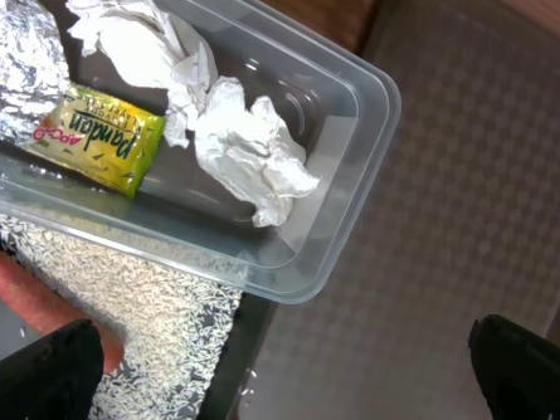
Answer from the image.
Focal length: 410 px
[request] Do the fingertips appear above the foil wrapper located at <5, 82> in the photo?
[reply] No.
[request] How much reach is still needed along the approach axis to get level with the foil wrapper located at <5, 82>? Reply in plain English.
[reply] Along the gripper's pointing direction, the foil wrapper located at <5, 82> lies ahead of the fingertips by 173 mm.
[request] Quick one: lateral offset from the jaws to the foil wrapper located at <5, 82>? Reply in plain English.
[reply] Centering the tool tip on the foil wrapper located at <5, 82> calls for a sideways translation of 164 mm to the left.
